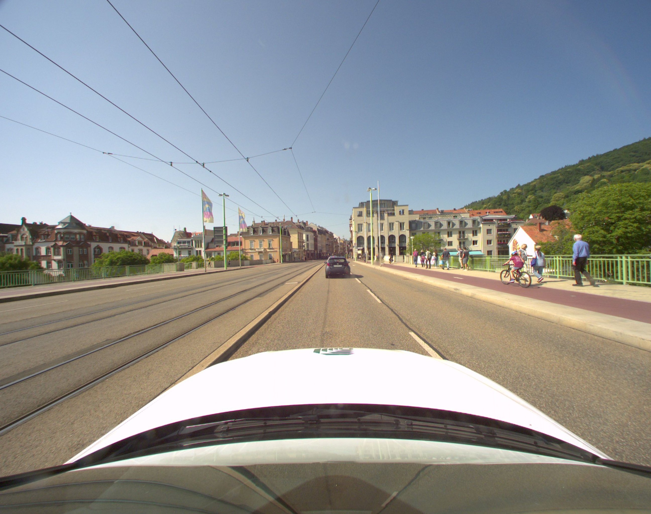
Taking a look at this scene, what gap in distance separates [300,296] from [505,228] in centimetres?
7140

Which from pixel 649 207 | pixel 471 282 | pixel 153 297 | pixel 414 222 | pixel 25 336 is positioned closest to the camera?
pixel 25 336

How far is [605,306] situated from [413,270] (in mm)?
14389

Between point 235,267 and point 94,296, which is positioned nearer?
point 94,296

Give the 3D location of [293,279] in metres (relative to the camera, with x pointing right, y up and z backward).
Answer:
(-2.40, -1.52, -15.95)

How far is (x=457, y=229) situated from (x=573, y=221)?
119ft

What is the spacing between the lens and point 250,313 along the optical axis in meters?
6.27

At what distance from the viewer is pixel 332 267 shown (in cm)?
1647

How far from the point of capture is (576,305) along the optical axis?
5.92 m

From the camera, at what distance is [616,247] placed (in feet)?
87.7

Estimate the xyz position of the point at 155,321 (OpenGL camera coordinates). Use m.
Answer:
(-4.10, -1.53, -5.73)

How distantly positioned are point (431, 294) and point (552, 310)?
3.83 meters

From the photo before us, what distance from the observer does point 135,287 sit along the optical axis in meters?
15.1

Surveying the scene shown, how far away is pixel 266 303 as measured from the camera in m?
7.48

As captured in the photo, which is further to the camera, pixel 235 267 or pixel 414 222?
pixel 414 222

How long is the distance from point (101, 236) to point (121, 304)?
9910cm

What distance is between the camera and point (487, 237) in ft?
206

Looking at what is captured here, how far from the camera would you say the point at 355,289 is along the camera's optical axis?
10.8 metres

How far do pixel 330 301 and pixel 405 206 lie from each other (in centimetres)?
6317

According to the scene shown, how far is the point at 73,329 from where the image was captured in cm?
523

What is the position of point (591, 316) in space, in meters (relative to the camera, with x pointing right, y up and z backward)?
(5.27, -1.22, -4.91)

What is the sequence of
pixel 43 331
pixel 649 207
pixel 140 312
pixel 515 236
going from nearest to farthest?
pixel 43 331, pixel 140 312, pixel 649 207, pixel 515 236

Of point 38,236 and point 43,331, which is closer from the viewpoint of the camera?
point 43,331
